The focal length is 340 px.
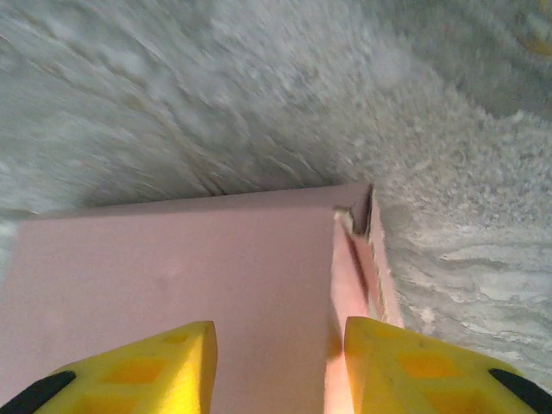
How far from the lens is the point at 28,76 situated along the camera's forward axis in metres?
0.17

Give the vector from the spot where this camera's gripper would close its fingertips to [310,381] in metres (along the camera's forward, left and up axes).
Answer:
(0.004, -0.009, -0.015)

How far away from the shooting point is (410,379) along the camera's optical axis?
0.06 metres

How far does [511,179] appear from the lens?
0.348 feet

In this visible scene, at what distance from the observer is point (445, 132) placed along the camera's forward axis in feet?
0.35

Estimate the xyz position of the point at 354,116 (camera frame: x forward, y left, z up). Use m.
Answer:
(0.116, -0.027, 0.032)

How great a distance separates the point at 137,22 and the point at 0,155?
168 millimetres

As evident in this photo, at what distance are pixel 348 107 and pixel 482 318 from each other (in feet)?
0.34

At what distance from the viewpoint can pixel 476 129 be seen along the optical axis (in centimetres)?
10.3

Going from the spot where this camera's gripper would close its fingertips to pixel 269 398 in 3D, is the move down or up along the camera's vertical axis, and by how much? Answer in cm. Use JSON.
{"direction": "down", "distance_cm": 2.2}

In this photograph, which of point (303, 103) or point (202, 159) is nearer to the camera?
point (303, 103)

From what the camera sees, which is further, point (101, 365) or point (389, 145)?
point (389, 145)

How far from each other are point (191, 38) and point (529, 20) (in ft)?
0.35

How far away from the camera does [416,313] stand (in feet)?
0.49

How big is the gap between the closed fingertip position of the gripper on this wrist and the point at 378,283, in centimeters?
5.7

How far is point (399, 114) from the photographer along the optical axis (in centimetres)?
11.0

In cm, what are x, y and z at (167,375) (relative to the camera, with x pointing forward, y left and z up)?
(6.3, 2.1, -3.2)

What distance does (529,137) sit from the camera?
0.323ft

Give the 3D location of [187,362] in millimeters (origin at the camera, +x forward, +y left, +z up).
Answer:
(68, 18, -32)

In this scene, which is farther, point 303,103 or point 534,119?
point 303,103

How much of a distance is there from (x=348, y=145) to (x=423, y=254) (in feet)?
0.17

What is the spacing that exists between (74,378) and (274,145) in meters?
0.10

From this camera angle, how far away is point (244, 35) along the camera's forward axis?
11.8 cm

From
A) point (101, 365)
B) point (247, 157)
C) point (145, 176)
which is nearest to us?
point (101, 365)

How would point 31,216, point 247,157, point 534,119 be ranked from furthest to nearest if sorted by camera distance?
point 31,216
point 247,157
point 534,119

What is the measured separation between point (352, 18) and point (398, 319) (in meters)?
0.12

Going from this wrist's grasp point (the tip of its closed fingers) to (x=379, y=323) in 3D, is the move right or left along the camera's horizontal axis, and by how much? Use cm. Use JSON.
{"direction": "right", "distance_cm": 2.5}
